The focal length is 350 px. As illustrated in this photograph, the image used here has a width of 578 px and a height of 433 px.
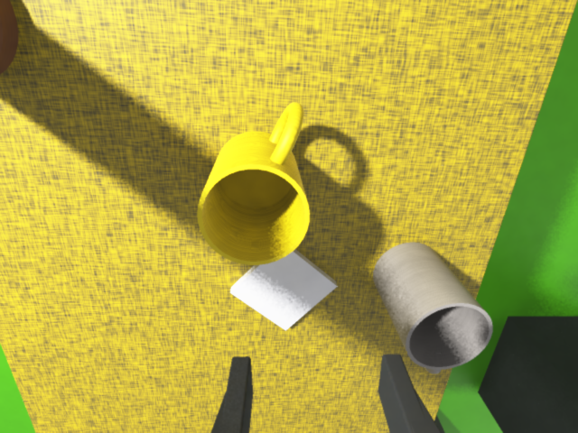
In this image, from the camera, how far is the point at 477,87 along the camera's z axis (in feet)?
0.967

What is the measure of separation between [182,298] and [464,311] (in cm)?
27.3

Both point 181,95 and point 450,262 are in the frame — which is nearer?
point 181,95

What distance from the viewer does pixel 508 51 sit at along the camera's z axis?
11.20 inches

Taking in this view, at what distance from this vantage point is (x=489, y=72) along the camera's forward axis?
291 millimetres

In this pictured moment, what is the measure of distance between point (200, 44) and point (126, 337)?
1.009 feet

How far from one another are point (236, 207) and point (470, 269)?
0.255 meters

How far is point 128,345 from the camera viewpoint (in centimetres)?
38.9

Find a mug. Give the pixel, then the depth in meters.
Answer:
(256, 198), 0.321 meters

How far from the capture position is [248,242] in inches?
10.45

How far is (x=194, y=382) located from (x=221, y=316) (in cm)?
10.7

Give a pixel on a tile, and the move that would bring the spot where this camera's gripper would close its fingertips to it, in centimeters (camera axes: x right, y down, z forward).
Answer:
(284, 288), offset (-1.5, 1.6, 23.1)

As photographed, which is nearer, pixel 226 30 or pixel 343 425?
pixel 226 30

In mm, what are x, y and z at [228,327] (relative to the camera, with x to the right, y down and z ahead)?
(-67, 122, 388)

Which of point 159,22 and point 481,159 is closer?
point 159,22

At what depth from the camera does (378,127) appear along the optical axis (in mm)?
304

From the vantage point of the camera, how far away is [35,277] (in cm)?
34.6

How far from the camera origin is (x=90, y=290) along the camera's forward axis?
1.167ft

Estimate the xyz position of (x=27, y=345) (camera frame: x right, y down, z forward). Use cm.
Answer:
(-28.1, 14.0, 38.1)
